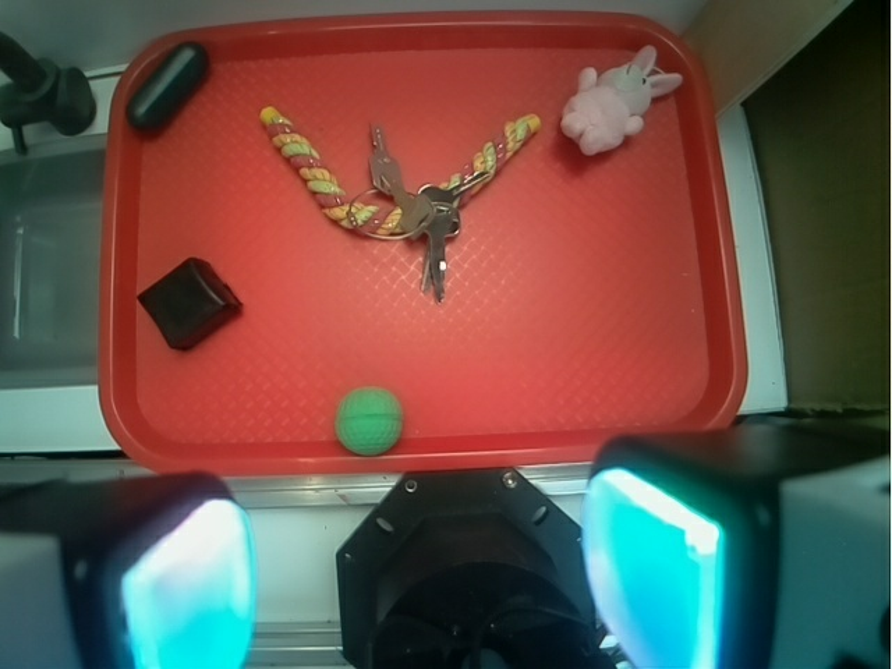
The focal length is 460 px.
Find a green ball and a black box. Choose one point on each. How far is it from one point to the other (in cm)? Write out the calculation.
Green ball: pixel (370, 420), depth: about 26.3 cm
Black box: pixel (188, 300), depth: about 27.8 cm
Gap across the image: about 13.4 cm
Depth gap = 27.8 - 26.3 = 1.5 cm
Straight-line distance = sqrt(gap across the image^2 + depth gap^2) = sqrt(13.4^2 + 1.5^2) = 13.5 cm
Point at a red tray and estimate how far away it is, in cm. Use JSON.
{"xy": [725, 278], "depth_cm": 29.2}
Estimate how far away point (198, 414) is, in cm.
29.2
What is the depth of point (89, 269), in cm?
30.3
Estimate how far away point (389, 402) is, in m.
0.269
